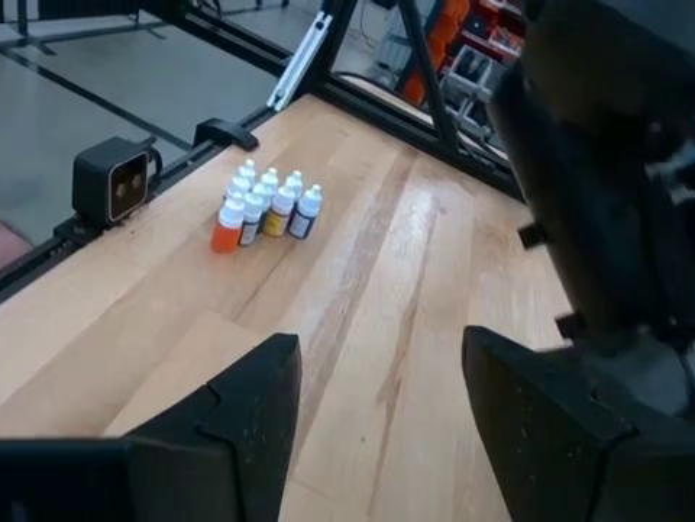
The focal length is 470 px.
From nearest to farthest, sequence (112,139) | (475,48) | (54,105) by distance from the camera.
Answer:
(112,139) → (54,105) → (475,48)

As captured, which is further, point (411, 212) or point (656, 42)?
point (411, 212)

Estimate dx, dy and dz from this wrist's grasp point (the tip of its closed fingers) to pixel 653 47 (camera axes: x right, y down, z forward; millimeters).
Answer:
(65, -70, 4)

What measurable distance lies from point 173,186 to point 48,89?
6.477ft

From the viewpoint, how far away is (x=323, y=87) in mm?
677

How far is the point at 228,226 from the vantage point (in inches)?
13.44

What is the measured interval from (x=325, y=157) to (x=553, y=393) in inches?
19.63

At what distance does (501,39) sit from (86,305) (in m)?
2.25

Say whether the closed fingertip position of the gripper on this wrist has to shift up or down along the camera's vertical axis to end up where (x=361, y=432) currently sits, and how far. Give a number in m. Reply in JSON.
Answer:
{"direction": "down", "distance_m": 0.085}

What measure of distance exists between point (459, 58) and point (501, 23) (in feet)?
0.73

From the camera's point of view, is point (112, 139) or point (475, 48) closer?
point (112, 139)

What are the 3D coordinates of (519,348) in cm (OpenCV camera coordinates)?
(3.3, 1.7, 9.2)

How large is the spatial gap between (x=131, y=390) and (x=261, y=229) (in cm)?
18.0

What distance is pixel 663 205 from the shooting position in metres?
0.16

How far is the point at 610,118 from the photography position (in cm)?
14.2

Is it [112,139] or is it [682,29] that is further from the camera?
[112,139]

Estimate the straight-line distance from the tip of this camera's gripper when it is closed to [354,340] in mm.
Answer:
237

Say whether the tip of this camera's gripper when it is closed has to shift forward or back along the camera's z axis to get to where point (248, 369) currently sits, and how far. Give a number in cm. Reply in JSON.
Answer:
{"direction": "back", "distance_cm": 2.9}

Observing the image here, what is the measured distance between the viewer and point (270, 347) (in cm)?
9.1

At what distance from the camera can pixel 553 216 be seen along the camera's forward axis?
181mm

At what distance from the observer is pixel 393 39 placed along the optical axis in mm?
2576

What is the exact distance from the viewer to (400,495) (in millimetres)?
264

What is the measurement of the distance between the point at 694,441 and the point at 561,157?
5.09 inches

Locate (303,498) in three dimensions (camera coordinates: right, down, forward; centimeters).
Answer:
(-2.3, 12.3, 24.2)

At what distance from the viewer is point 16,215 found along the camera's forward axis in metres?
1.35

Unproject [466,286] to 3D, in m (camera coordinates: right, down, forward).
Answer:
(0.116, 0.025, 0.460)

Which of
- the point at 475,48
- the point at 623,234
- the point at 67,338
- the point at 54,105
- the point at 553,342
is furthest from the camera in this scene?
the point at 475,48
